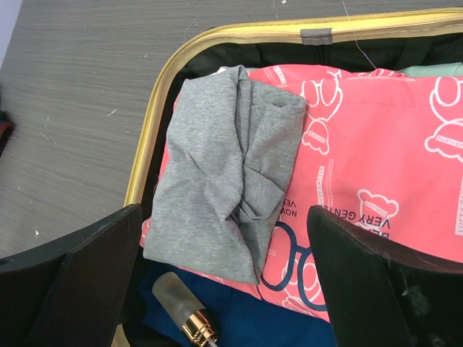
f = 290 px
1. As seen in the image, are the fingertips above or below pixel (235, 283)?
above
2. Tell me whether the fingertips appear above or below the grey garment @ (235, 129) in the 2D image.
below
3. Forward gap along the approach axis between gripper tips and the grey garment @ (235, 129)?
about 0.12 meters
